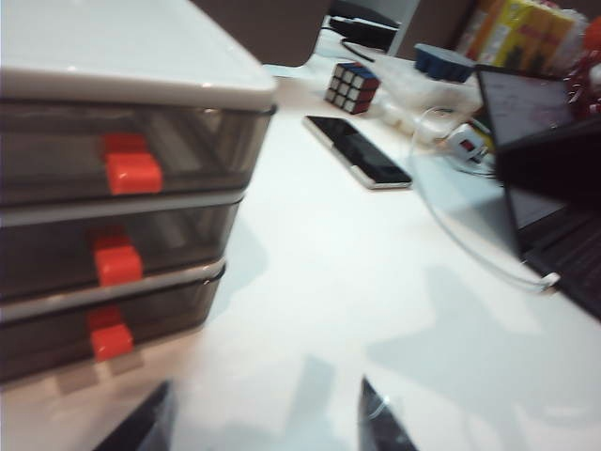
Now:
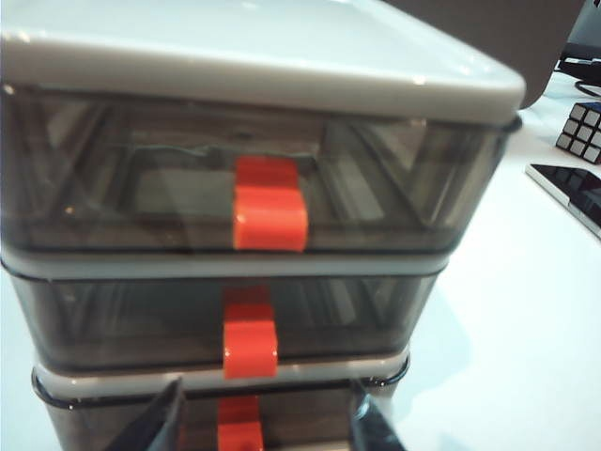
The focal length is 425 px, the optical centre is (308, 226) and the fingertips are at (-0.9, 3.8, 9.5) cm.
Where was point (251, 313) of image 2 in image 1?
[114, 242]
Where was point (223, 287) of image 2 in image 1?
[86, 226]
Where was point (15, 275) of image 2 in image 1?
out of view
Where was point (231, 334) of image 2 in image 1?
[103, 258]
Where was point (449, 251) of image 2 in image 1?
[245, 186]
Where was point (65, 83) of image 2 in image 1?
out of view
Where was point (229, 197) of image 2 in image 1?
[98, 160]
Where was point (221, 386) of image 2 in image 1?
[94, 300]
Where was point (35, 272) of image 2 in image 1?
out of view
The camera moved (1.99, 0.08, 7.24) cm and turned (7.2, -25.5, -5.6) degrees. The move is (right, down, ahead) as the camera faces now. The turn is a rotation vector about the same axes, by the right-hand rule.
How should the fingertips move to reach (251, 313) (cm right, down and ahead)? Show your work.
Same point in image 1: (114, 242)
Lens distortion: small
Corrected for the turn = (114, 242) rotated by (-7.2, 25.5, 5.6) degrees = (311, 284)
Parallax in x = 311 − 251 = 60 px
Pixels from centre = 311 − 308 = 3 px
Depth = (focal length × move right − pixels from centre × move ahead) ÷ parallax = (425 × 1.99 − 3 × 7.24) ÷ 60 = (845.75 − 21.72) ÷ 60 = 824.03 ÷ 60 = 13.7 cm
Right of the camera = (x − centre x) × depth ÷ focal length = (251 − 308) × 13.7 ÷ 425 = -1.8 cm
Down from the camera = (y − centre y) × depth ÷ focal length = (313 − 226) × 13.7 ÷ 425 = 2.8 cm
From the fingertips = (right, down, depth) − fingertips = (-1.8, 2.8, 13.7) − (-0.9, 3.8, 9.5) = (-0.9, -1.0, 4.2) cm
Between the fingers? no
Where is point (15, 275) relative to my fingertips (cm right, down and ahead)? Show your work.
Same point in image 1: out of view, so can't triangulate
Depth ≈ 11.2 cm
Right of the camera = (x − centre x) × depth ÷ focal length = (15 − 308) × 11.2 ÷ 425 = -7.7 cm
Down from the camera = (y − centre y) × depth ÷ focal length = (275 − 226) × 11.2 ÷ 425 = 1.3 cm
From the fingertips = (right, down, depth) − fingertips = (-7.7, 1.3, 11.2) − (-0.9, 3.8, 9.5) = (-6.8, -2.5, 1.7) cm
Between the fingers? no
